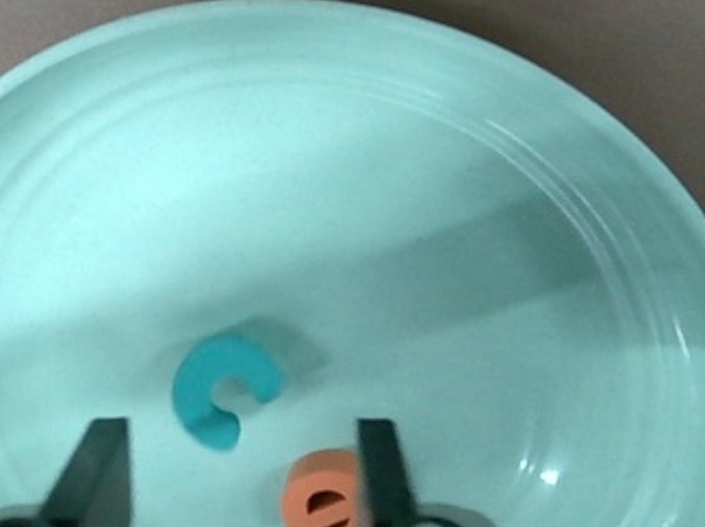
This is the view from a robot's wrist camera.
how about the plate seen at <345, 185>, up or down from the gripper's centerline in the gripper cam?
up

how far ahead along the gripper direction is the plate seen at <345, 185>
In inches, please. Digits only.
0.7

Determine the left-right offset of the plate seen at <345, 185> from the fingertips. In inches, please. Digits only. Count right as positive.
+0.8

